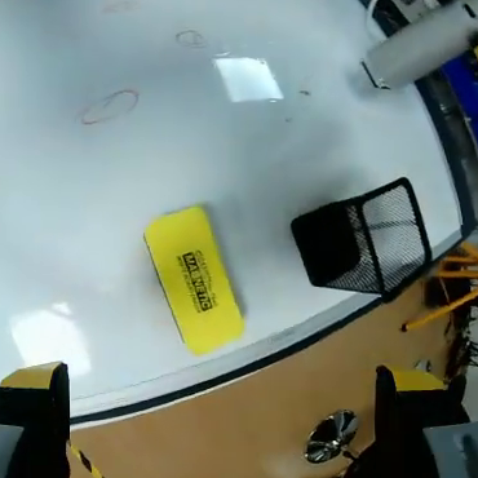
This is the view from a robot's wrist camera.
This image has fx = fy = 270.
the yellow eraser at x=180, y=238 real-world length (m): 0.110
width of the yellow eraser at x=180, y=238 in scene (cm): 4.9
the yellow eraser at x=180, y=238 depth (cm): 20.3
